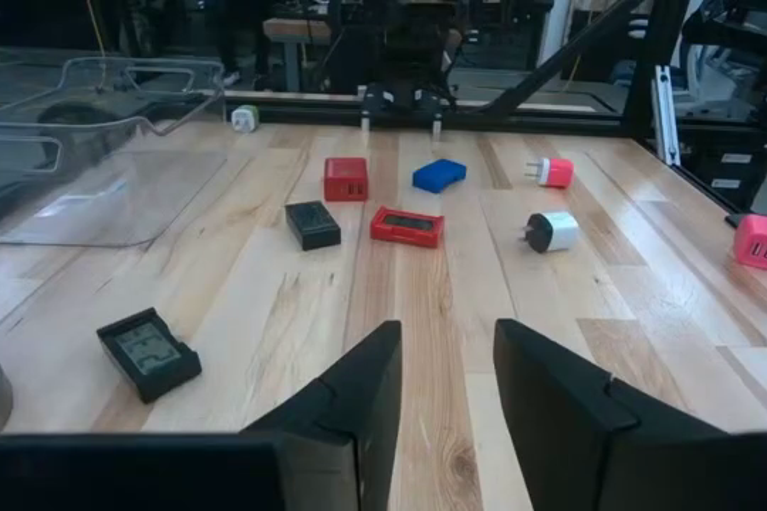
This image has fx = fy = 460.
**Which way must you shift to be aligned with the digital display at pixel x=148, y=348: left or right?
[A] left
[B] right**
A

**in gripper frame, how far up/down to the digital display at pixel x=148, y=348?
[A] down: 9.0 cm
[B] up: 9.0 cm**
A

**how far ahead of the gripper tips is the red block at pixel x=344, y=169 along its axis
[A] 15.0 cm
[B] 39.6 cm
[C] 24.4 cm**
B

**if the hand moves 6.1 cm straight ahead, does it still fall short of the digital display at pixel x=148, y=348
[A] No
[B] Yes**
B

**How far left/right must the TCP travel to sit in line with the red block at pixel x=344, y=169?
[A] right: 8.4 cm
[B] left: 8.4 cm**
B

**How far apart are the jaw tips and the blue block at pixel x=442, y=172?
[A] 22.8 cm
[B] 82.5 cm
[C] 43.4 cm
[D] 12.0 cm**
C

